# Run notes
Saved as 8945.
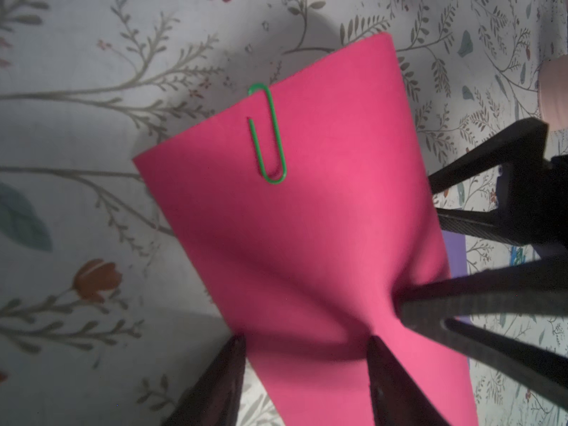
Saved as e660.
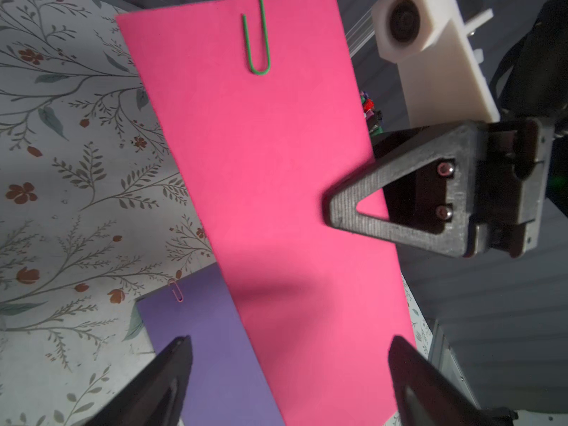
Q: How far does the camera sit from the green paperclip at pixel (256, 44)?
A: roughly 0.094 m
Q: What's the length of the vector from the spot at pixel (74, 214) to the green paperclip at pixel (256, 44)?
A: roughly 0.207 m
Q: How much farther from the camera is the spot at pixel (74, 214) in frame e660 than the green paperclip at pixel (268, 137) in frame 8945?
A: 0.121 m
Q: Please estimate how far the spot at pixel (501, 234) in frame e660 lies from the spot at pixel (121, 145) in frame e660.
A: roughly 0.322 m
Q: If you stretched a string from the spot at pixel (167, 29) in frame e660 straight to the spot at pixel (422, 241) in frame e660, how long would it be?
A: roughly 0.141 m
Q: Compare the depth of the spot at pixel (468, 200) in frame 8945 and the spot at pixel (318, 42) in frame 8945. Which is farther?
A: the spot at pixel (468, 200) in frame 8945
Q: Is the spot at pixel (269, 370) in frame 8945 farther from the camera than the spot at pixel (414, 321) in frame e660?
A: no
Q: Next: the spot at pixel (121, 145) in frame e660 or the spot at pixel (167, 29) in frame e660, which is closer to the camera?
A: the spot at pixel (167, 29) in frame e660
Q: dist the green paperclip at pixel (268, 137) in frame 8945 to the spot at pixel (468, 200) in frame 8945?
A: roughly 0.204 m
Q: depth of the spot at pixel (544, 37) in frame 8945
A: roughly 0.305 m
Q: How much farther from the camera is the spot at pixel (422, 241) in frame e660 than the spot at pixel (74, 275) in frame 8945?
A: 0.047 m
